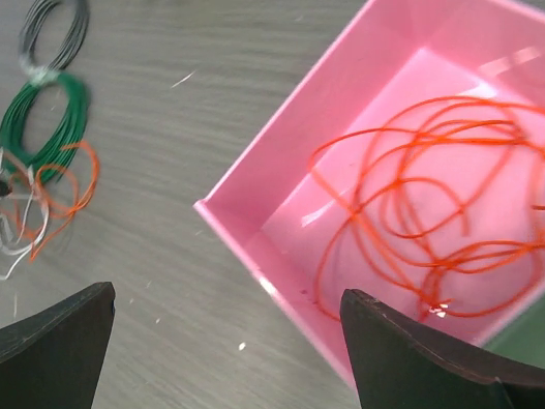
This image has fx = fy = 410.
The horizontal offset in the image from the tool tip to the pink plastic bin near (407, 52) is 111 mm right.
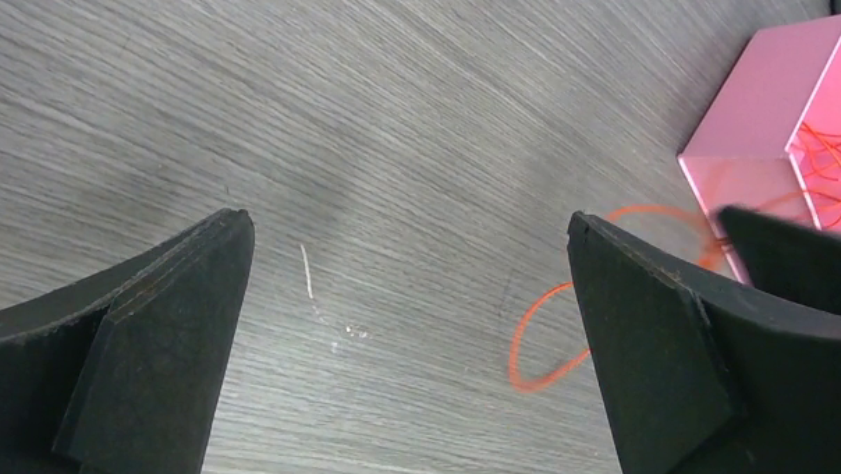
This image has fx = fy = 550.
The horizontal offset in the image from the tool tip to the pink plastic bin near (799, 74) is 276 mm right.
